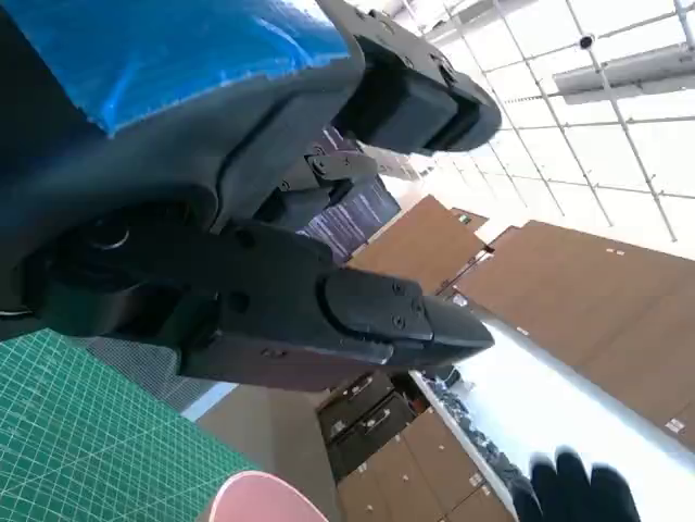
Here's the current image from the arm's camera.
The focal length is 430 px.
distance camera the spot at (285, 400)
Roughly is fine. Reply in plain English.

Maybe 3.1 meters.

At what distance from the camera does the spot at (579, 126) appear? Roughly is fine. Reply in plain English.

Depth: 3.4 meters.

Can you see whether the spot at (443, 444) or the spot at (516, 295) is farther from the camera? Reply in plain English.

The spot at (516, 295) is further away.

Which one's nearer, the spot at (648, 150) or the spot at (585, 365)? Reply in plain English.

I'd say the spot at (585, 365).

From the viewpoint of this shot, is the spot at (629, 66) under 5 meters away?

Yep

